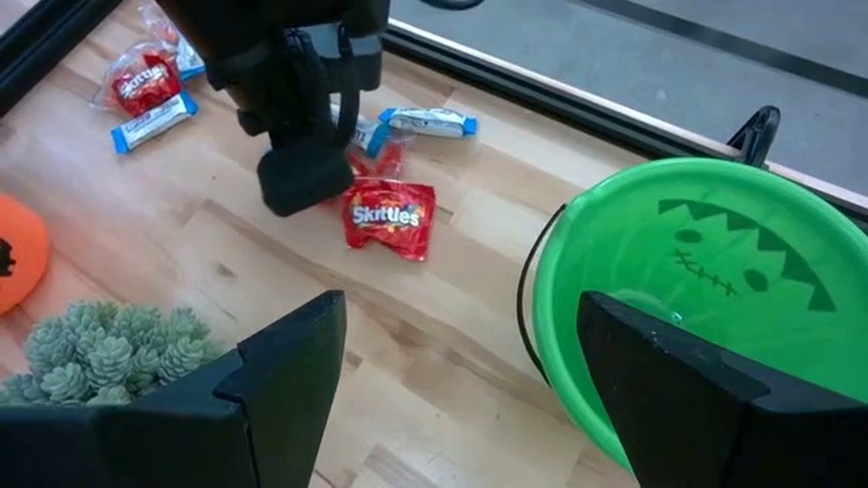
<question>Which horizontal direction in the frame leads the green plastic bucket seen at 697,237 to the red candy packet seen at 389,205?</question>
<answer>left</answer>
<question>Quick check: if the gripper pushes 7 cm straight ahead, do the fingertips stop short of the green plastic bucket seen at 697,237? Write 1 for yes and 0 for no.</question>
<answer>1</answer>
